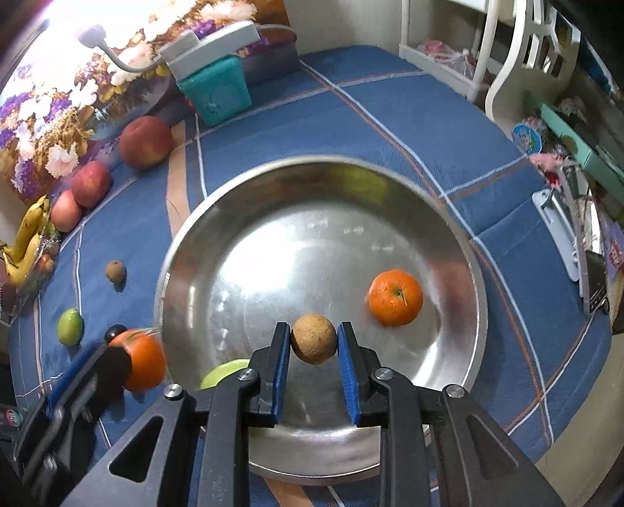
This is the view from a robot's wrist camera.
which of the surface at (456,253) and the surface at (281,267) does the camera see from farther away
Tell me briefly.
Farther: the surface at (281,267)
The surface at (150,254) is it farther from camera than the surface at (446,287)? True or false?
true
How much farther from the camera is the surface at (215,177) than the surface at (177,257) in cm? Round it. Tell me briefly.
Around 5 cm, I think.
